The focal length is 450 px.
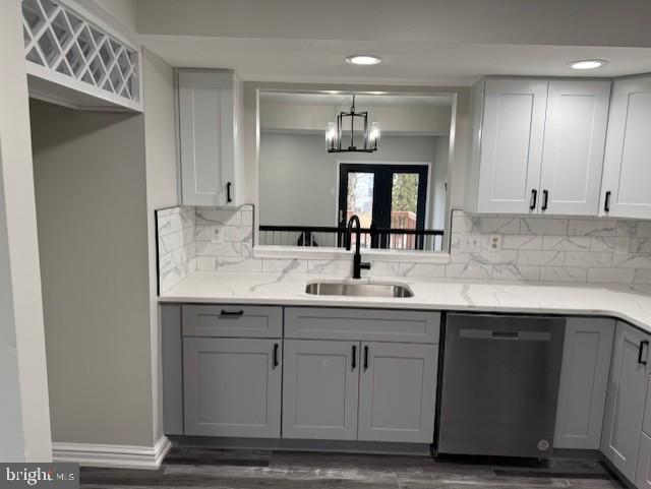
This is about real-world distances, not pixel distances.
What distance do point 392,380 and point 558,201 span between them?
1403mm

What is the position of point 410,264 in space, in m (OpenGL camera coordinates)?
(0.56, -0.13, -2.94)

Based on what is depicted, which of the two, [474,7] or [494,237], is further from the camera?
[494,237]

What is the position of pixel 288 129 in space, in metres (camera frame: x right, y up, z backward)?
(-0.47, 1.46, -5.66)

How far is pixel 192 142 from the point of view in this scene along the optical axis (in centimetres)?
254

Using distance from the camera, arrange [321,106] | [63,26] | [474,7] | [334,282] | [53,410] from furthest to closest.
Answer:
1. [321,106]
2. [334,282]
3. [53,410]
4. [474,7]
5. [63,26]

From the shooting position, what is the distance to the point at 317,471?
7.69 feet

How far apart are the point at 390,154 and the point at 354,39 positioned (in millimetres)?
5568

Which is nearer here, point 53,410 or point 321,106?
point 53,410

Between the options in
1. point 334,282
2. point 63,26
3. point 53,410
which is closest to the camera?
point 63,26

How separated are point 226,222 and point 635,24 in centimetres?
237

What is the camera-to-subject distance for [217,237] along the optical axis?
2.95 meters

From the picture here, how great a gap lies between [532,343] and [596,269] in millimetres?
977

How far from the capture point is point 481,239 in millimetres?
2904

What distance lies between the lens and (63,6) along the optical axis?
1.52 metres

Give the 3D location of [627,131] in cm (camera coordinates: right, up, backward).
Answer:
(165, 62, -244)

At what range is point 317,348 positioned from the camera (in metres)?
2.35

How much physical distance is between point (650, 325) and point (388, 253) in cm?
144

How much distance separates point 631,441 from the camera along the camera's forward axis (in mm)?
2154

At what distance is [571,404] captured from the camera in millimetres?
2346

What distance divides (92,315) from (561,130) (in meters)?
2.70

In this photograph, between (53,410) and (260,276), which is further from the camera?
(260,276)

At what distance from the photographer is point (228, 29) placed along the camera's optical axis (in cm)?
193
